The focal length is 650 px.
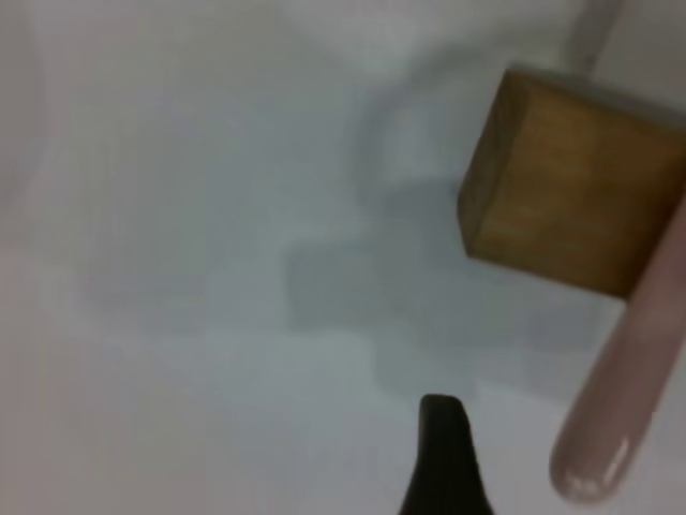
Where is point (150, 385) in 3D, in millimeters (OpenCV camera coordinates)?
(-56, 37, 197)

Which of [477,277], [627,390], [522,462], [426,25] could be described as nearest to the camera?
[627,390]

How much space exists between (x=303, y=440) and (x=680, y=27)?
14.7cm

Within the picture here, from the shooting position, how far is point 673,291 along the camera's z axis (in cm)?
11.8

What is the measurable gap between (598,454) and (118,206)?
131mm

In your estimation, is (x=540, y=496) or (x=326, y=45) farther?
(x=540, y=496)

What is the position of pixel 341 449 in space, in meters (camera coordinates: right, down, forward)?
(0.001, 0.057, 0.199)

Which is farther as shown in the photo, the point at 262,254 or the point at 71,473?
the point at 71,473

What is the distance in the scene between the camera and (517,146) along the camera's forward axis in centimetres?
12.5

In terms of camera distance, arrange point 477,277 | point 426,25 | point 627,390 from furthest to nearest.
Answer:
point 477,277 → point 426,25 → point 627,390

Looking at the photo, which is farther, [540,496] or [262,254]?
[540,496]

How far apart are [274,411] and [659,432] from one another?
111mm

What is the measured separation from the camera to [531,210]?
0.423 ft

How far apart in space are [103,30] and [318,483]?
0.143m

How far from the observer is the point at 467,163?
0.163m

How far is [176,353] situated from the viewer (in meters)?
0.192

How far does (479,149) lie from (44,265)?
0.405 ft

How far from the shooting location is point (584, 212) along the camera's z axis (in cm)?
12.7

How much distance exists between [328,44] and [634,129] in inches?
2.86

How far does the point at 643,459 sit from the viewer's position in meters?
0.191

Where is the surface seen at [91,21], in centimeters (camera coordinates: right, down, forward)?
(-6.0, -5.9, 16.0)

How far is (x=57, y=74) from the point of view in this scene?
0.543 ft

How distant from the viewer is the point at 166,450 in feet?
0.674
